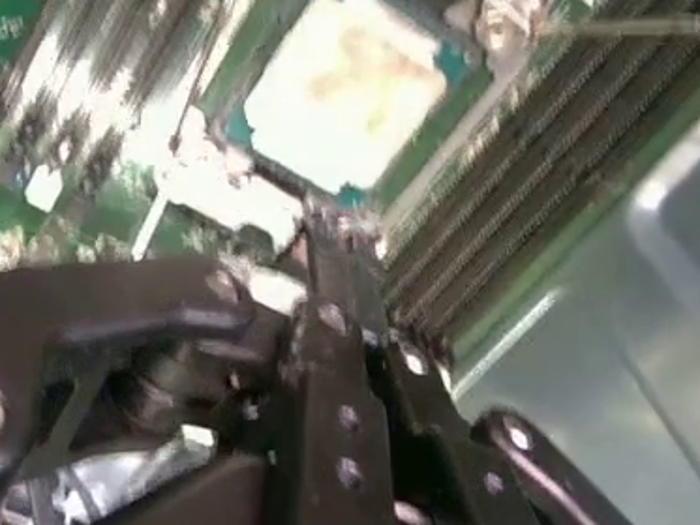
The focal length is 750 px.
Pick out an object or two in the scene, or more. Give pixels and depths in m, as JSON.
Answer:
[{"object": "cpu", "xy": [344, 75], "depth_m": 0.198}, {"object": "thin silvery locking lever", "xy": [654, 29], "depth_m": 0.208}]

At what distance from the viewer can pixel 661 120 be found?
0.222 m

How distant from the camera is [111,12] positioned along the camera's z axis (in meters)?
0.188

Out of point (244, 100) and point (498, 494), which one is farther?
point (244, 100)

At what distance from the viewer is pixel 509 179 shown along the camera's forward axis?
0.226 meters

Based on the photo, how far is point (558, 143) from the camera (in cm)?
22.2

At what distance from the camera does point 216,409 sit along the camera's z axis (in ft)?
0.361

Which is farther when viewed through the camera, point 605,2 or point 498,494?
point 605,2

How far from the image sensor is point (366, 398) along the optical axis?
3.98 inches

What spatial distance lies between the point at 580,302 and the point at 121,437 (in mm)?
165

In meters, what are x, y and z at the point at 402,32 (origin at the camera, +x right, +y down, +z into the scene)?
(0.013, -0.058, 0.195)

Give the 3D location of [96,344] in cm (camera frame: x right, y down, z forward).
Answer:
(-3.1, 1.0, 8.9)

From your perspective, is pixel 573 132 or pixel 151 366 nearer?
pixel 151 366

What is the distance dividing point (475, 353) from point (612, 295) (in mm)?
52

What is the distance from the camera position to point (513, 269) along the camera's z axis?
24.3cm

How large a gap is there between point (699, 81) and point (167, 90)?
0.478 ft

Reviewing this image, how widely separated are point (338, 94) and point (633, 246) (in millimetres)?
97

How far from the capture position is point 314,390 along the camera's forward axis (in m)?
0.094
